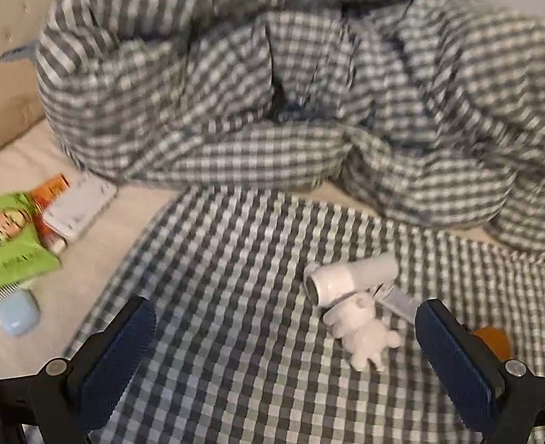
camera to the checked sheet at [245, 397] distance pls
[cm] 24.4 cm
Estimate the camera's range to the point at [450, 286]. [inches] 13.4 in
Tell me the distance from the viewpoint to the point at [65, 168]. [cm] 43.2 cm
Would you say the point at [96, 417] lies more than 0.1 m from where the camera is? No
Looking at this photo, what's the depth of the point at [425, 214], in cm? 38.4 cm
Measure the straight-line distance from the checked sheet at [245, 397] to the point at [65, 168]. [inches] 17.1 in
